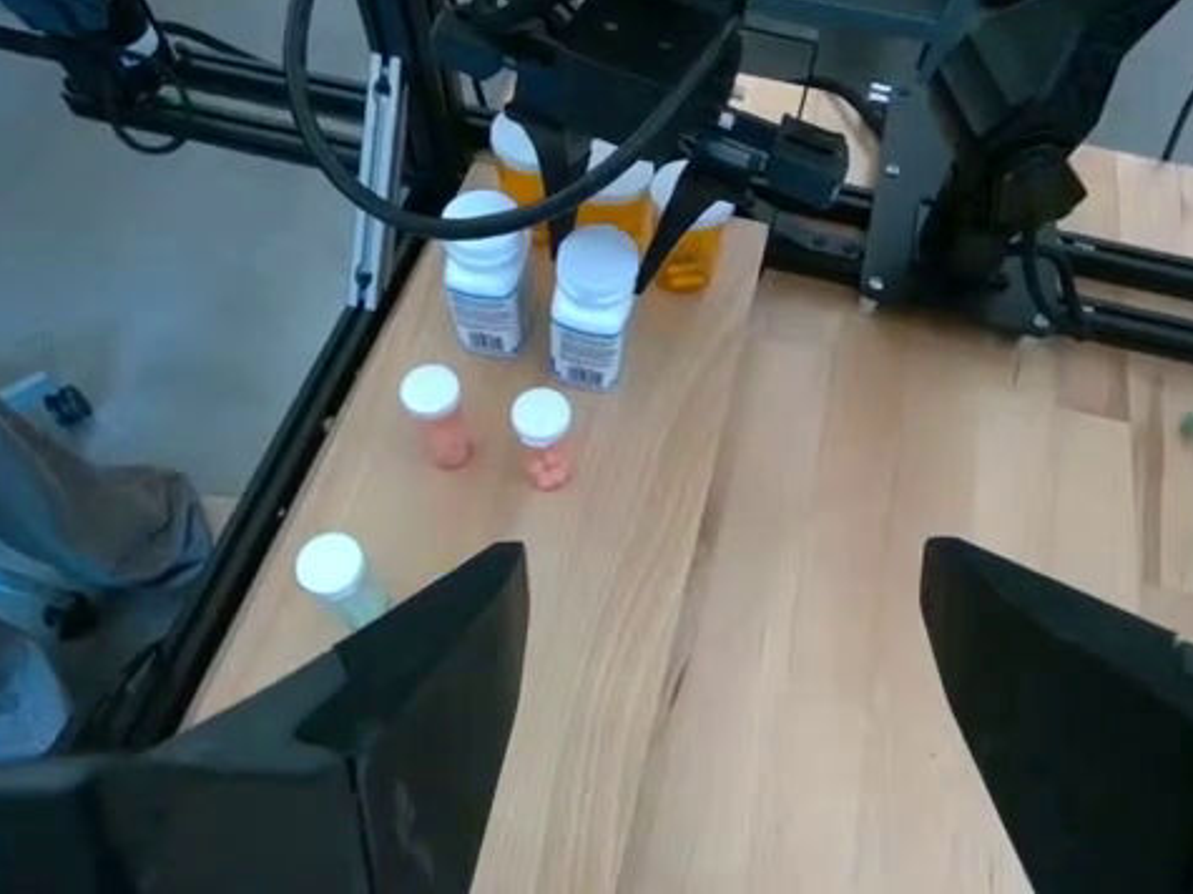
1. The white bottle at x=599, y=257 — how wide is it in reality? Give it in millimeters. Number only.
40
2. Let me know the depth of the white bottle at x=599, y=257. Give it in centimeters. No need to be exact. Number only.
39
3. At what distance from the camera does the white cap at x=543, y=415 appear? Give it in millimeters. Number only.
366
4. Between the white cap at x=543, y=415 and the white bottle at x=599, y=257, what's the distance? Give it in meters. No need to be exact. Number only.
0.08
